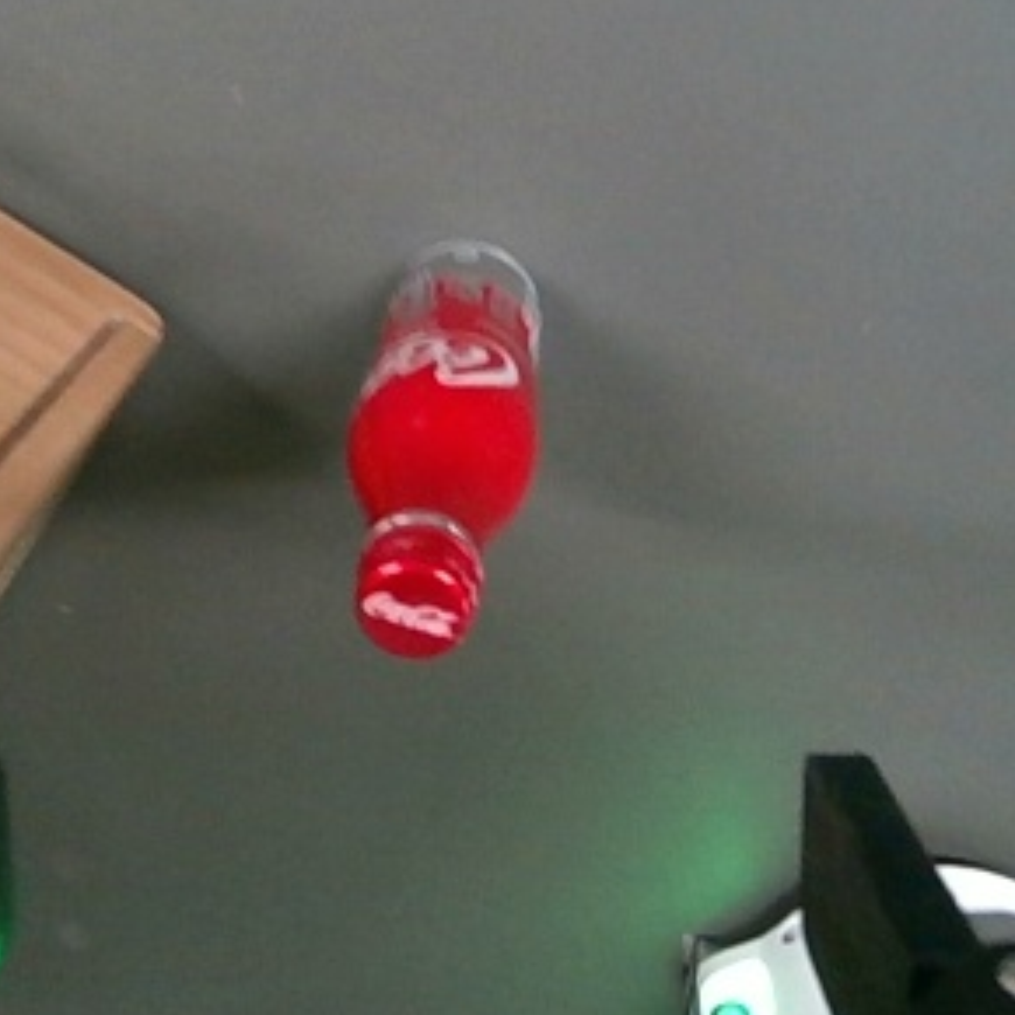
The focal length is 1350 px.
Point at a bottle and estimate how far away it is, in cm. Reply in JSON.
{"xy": [446, 404], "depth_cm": 35.4}
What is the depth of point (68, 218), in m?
0.465
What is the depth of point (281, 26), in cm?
43.7
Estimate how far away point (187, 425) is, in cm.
49.1
